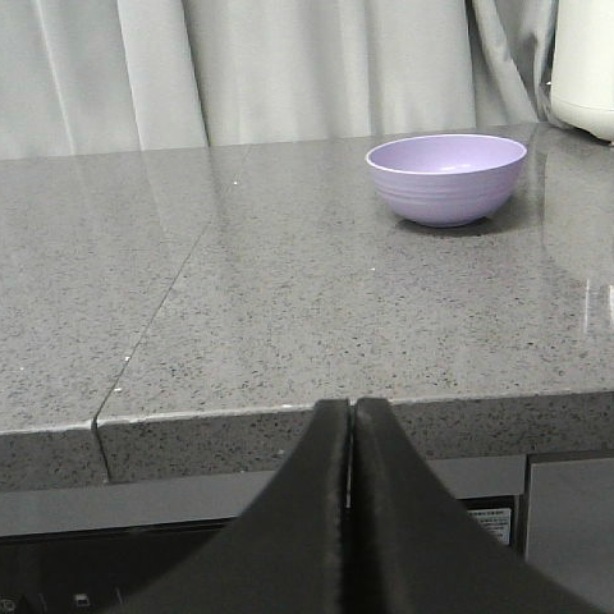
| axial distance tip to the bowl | 0.38 m |
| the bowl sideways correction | right 0.07 m |
